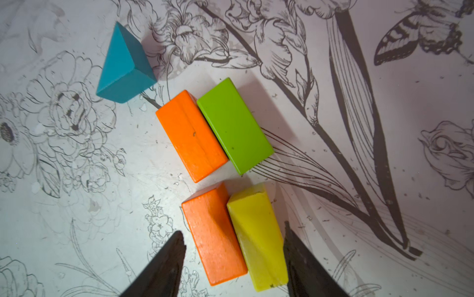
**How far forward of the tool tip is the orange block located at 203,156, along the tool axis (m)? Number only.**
0.045

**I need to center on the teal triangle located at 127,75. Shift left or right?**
left

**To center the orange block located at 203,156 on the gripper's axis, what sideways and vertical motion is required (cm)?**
left by 2.3 and up by 2.6

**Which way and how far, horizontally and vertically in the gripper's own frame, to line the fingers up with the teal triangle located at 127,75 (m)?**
left by 0.086 and up by 0.074

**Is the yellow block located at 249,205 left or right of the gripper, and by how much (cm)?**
right by 1.1

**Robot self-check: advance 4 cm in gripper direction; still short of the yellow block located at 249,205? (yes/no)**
No

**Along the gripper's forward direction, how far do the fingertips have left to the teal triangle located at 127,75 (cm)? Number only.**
8.0

